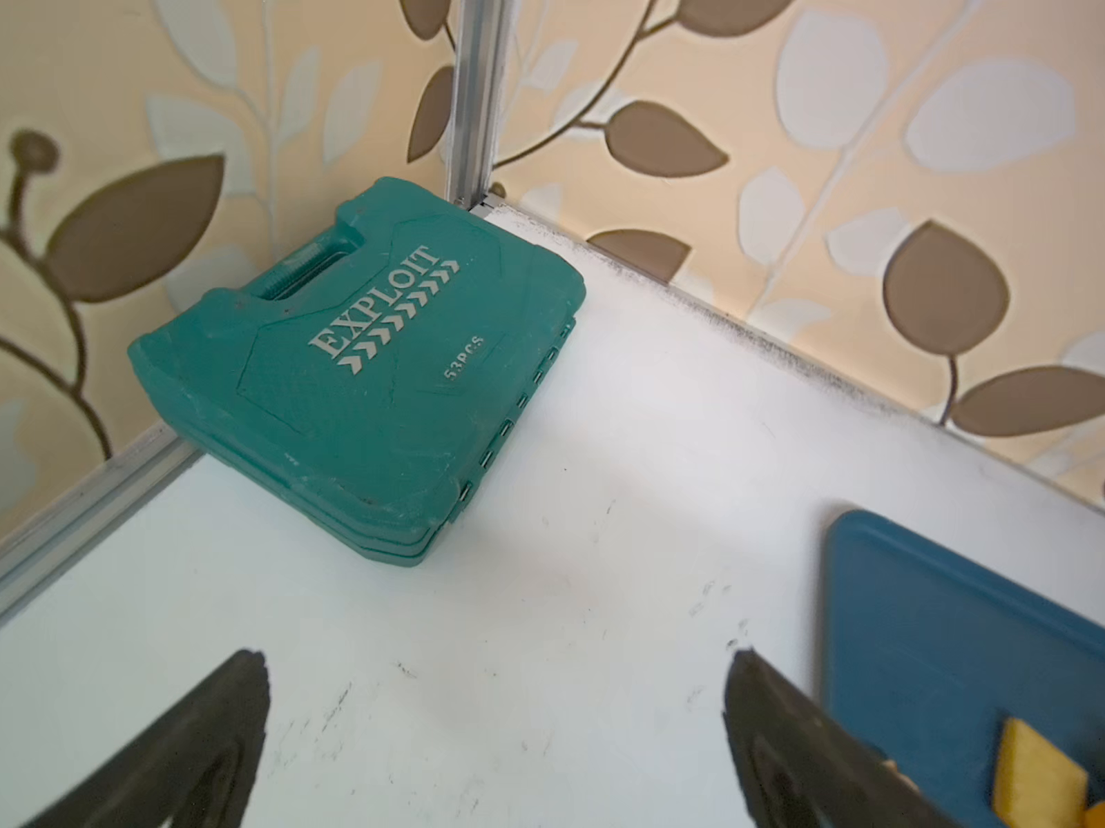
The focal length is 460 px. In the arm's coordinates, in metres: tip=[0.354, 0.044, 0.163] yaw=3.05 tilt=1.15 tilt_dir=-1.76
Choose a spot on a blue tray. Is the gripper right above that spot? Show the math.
Blue tray: at (952, 651)
Going straight down, the gripper lands at: (427, 744)
Error right in the image ≈ 0.307 m
Error up in the image ≈ 0.047 m
Image right, in the arm's axes = (cos(yaw), sin(yaw)) = (cos(3.05), sin(3.05)) = (-0.996, 0.091)
Image up, in the arm's axes = (-sin(yaw), cos(yaw)) = (-0.091, -0.996)
Move = error right × image right + error up × image up = 0.307 × (-0.996, 0.091) + 0.047 × (-0.091, -0.996) = (-0.310, -0.019) m
Goal = tip + move = (0.354, 0.044) + (-0.310, -0.019) = (0.044, 0.025) m
Distance to move = √((-0.310)² + (-0.019)²) = 0.311 m
Lined up (within 0.02 m)? 0.311 ≥ 0.02, so no
